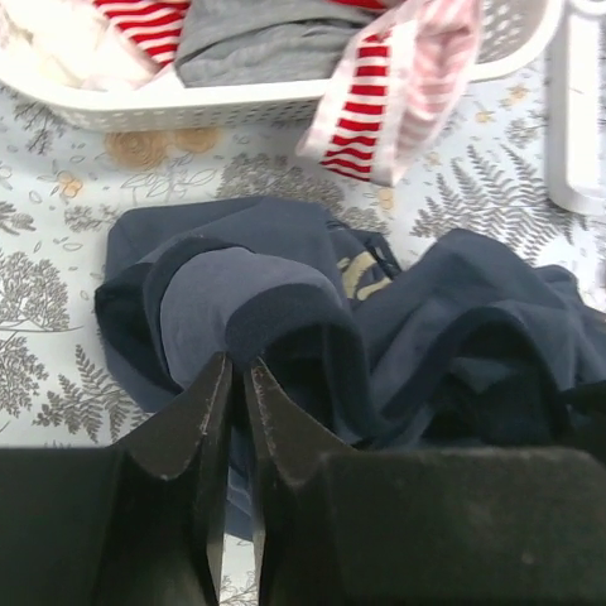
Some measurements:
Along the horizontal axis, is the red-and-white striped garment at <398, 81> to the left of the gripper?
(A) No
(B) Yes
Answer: A
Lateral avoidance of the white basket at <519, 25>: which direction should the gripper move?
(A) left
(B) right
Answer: A
